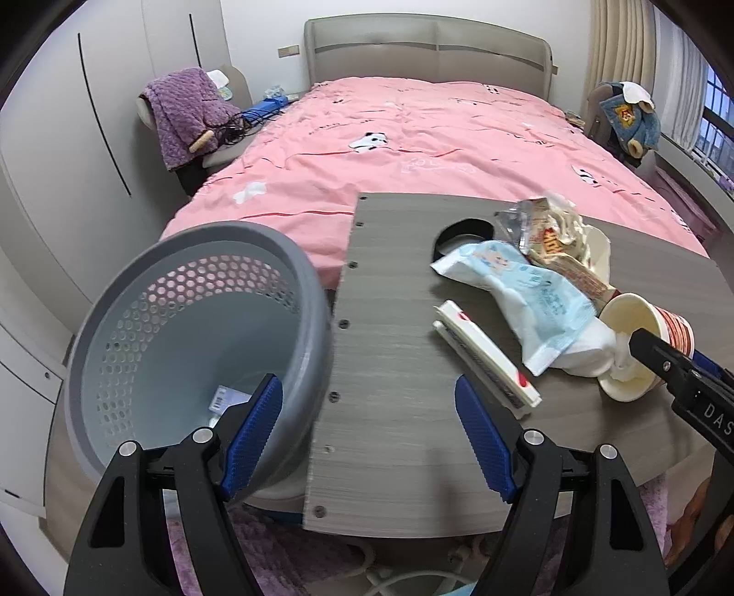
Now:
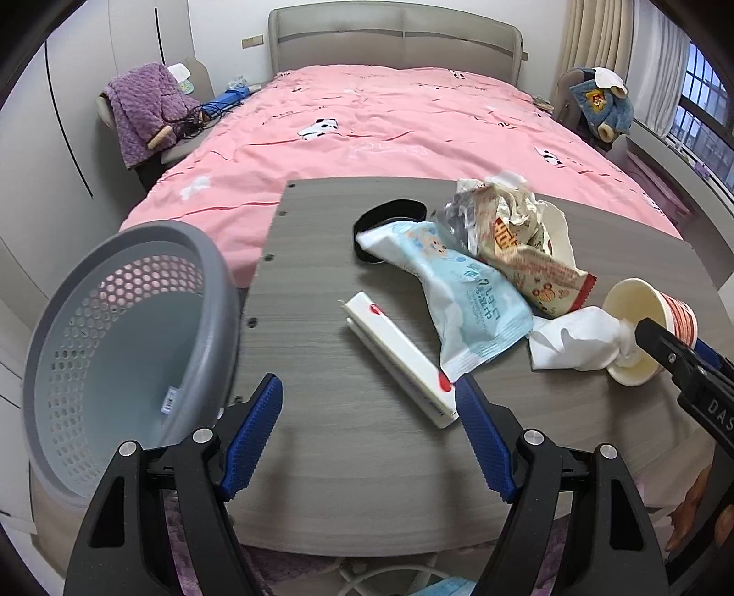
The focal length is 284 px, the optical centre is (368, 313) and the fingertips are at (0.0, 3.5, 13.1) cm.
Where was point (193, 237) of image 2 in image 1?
[276, 239]
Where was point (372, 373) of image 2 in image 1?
[458, 371]
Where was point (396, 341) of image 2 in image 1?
[483, 343]
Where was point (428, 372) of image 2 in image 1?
[510, 369]
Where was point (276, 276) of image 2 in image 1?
[361, 282]
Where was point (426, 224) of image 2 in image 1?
[490, 242]
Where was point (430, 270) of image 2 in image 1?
[501, 282]
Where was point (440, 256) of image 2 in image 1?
[505, 268]
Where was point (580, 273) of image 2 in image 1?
[608, 287]
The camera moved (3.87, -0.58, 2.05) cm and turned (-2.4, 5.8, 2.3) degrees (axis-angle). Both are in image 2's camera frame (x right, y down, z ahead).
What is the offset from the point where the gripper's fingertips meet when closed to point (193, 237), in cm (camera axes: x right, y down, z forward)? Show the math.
Same point in image 1: (276, 239)
Lens distortion: too large to triangulate
Depth ≈ 18.6 cm
Right of the camera ≈ -13.8 cm
Down from the camera ≈ -6.0 cm
From the fingertips = (right, down, depth) - fingertips = (-13.8, -6.0, 18.6) - (0.0, 3.5, 13.1) = (-13.8, -9.5, 5.5) cm
Between the fingers? no
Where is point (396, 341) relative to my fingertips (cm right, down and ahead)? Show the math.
Same point in image 1: (483, 343)
Lens distortion: too large to triangulate
Depth ≈ 14.8 cm
Right of the camera = (x - centre x) · depth / focal length = (396 - 368) · 14.8 / 284 = 1.5 cm
Down from the camera = (y - centre y) · depth / focal length = (341 - 313) · 14.8 / 284 = 1.5 cm
From the fingertips = (right, down, depth) - fingertips = (1.5, 1.5, 14.8) - (0.0, 3.5, 13.1) = (1.5, -2.0, 1.7) cm
Between the fingers? no
